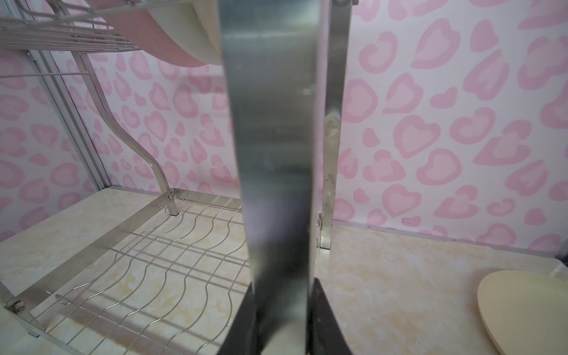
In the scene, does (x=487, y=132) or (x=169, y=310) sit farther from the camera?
(x=487, y=132)

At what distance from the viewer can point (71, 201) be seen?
0.620 meters

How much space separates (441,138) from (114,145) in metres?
0.837

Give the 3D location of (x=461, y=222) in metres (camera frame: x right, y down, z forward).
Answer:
(0.366, 0.082, 0.404)

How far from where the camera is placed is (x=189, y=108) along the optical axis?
48.0 centimetres

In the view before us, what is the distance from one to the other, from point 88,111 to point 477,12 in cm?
89.6

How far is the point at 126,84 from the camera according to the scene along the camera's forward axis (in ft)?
1.657

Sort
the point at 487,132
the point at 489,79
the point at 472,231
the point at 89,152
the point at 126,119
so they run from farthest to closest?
the point at 89,152
the point at 126,119
the point at 472,231
the point at 487,132
the point at 489,79

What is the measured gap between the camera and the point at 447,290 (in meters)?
0.312

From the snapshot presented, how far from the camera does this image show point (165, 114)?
509mm

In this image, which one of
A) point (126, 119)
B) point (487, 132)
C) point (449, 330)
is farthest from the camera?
point (126, 119)

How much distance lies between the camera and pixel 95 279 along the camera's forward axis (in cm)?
35.4

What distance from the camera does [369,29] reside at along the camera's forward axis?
323 millimetres

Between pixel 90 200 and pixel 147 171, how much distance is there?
0.170 metres

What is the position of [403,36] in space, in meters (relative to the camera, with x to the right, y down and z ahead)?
(0.192, -0.211, 0.314)

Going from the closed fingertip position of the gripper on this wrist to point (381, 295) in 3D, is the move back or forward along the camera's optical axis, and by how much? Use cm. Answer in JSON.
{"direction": "forward", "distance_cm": 21.5}

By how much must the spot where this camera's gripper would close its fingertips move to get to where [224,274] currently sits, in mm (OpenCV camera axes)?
(-102, 109, 258)

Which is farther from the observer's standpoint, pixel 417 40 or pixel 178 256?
pixel 178 256

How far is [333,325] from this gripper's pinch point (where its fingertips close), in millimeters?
34

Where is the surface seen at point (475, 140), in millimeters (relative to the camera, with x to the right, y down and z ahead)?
(332, -61, 342)

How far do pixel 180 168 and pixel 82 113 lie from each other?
343 mm

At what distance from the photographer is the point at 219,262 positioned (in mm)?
372

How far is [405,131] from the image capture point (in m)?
0.366

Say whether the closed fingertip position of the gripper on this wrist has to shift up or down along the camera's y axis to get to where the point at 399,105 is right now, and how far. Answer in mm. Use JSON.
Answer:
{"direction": "up", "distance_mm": 173}

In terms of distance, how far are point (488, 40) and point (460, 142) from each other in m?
0.141

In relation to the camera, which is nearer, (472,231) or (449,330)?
(449,330)

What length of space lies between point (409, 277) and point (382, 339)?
118 mm
